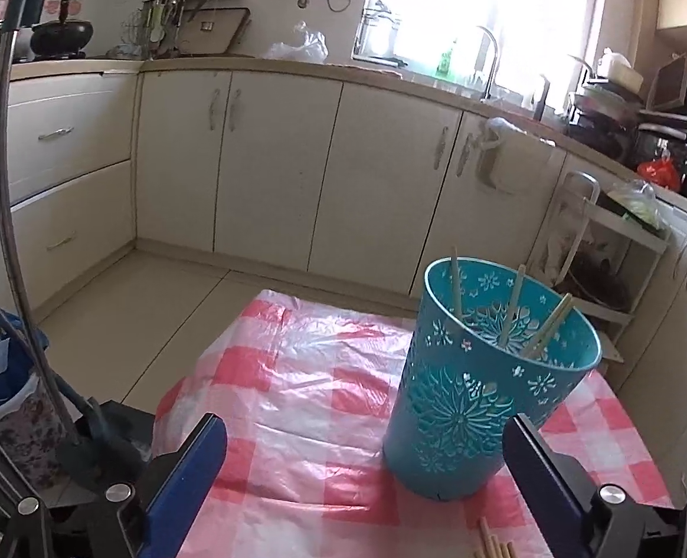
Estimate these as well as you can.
Given point column 272, row 389 and the red-and-white checked tablecloth at column 306, row 465, return the one farther from the camera.
A: the red-and-white checked tablecloth at column 306, row 465 B: point column 272, row 389

B: point column 272, row 389

Does point column 196, row 284 sit beyond the 100in mark from the camera?
A: Yes B: No

B: No

Work out how far point column 266, row 355 is from the camera's viewpoint.
A: 14in B: 58in C: 22in D: 36in

A: 14in

Tell me how far it is between the red-and-white checked tablecloth at column 306, row 465 and point column 266, row 355.
A: 5in B: 32in C: 17in D: 9in

A: 5in

What distance separates the teal cut-out plastic cup at column 460, row 400 from the camera?
A: 8in B: 3in C: 5in

A: 8in

From the camera's point of view, which is nearer: point column 415, row 131 or point column 465, row 49?
A: point column 415, row 131 B: point column 465, row 49

A: point column 415, row 131

Say the depth of point column 523, row 384.
A: 7in B: 2in C: 3in

A: 7in

Is point column 344, row 350 out past 40in from the camera?
A: No B: Yes

A: No

